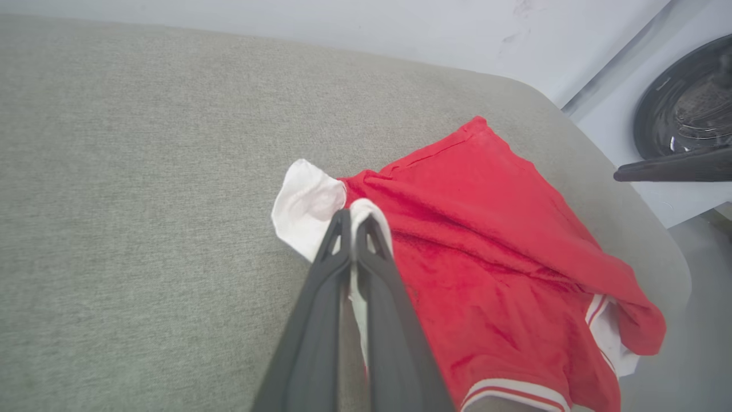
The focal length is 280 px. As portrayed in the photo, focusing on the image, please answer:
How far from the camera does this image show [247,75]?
0.305m

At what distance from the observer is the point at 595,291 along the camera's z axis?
0.834 ft

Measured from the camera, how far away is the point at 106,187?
0.611 ft

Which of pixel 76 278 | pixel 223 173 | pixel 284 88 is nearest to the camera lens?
pixel 76 278

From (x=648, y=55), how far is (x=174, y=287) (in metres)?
1.357

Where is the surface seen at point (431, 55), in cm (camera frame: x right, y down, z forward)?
(17.1, -36.5, 71.0)

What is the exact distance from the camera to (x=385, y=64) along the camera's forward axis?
439 mm

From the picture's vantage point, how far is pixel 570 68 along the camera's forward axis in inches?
35.78

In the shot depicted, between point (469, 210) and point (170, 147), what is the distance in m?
0.259

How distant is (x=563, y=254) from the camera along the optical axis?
0.861 feet

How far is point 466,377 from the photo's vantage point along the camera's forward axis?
7.60 inches

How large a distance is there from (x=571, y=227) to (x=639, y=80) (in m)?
0.997

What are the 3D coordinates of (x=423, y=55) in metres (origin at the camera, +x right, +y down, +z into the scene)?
(0.148, -0.361, 0.701)

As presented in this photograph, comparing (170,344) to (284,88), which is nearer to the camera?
(170,344)

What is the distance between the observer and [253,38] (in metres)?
0.371

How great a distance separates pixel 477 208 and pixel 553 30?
808 mm

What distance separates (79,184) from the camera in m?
0.181

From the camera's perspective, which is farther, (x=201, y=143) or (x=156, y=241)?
(x=201, y=143)

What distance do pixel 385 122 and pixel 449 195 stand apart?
0.374ft

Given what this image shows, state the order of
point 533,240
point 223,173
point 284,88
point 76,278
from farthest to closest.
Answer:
point 284,88 > point 533,240 > point 223,173 > point 76,278

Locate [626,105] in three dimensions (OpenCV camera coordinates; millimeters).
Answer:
(934, -334, 953)

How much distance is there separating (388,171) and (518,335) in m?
0.179

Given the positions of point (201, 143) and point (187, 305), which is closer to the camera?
point (187, 305)
